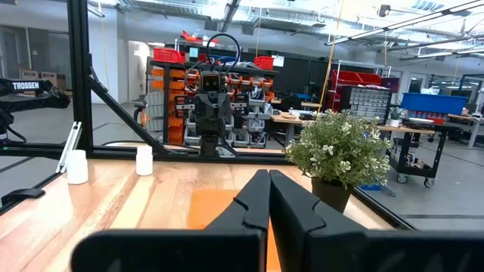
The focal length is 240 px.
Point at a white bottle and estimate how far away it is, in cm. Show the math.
Location: (144, 150)
Opposite edges: (144, 146), (144, 174)
Size in pixels = 174 - 146 = 28 px
Actual size ≈ 7.5 cm
Depth = focal length · actual size / size in pixels = 240 · 7.5 / 28 = 64.3 cm
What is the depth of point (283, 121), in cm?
251.2
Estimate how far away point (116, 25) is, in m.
4.711
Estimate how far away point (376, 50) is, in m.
5.210
